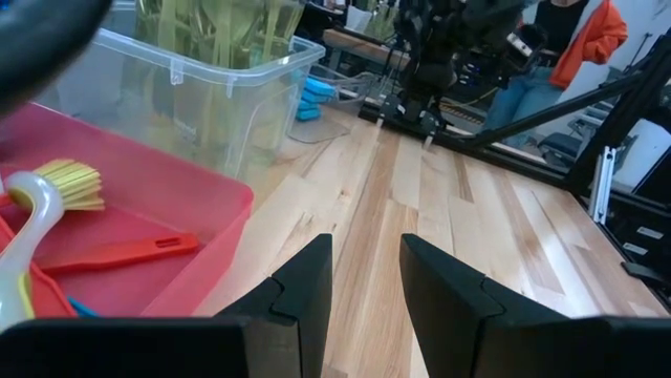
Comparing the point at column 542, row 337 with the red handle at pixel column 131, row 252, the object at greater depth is the red handle at pixel column 131, row 252.
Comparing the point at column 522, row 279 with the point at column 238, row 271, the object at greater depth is the point at column 522, row 279.
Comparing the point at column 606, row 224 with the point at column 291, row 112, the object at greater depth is the point at column 606, row 224.
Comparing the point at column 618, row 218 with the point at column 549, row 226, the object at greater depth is the point at column 618, row 218.
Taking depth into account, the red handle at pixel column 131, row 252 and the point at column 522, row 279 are 399 mm apart.
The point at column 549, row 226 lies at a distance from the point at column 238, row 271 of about 487 mm.
